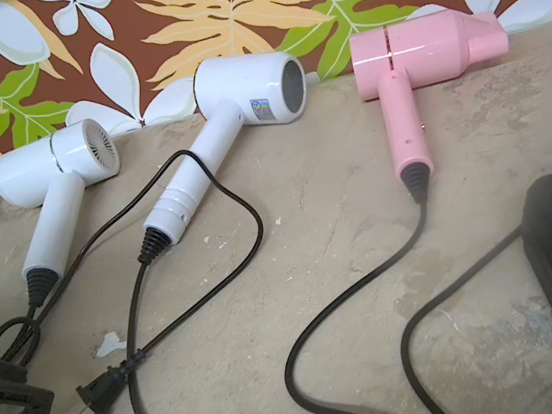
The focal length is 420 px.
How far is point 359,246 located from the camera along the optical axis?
333 mm

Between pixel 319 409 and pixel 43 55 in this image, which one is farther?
pixel 43 55

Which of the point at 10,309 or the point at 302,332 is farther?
the point at 10,309

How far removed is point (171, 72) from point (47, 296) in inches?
12.63

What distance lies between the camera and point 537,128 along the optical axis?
1.134ft

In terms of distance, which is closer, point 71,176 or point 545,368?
point 545,368

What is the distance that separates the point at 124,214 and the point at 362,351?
296mm

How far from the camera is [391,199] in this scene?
1.159 feet

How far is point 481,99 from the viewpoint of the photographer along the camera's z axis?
15.78 inches

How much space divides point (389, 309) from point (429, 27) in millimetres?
279

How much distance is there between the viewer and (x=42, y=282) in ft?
1.379

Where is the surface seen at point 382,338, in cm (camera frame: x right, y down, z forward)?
(7.3, 8.2, 27.2)

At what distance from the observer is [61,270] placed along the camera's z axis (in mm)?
435

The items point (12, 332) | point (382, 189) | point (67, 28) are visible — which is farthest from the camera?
point (67, 28)

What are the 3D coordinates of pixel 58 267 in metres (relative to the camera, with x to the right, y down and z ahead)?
(-0.200, 0.054, 0.432)

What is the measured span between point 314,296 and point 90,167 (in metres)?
0.326

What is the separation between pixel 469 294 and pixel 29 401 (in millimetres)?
281

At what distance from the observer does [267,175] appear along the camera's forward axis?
0.442m

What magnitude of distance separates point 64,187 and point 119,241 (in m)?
0.095

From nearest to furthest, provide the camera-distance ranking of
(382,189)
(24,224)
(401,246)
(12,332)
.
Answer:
(401,246)
(382,189)
(12,332)
(24,224)

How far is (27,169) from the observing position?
521 mm

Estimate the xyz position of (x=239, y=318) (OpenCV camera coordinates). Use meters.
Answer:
(-0.025, 0.080, 0.330)

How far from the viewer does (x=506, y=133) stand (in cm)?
35.6
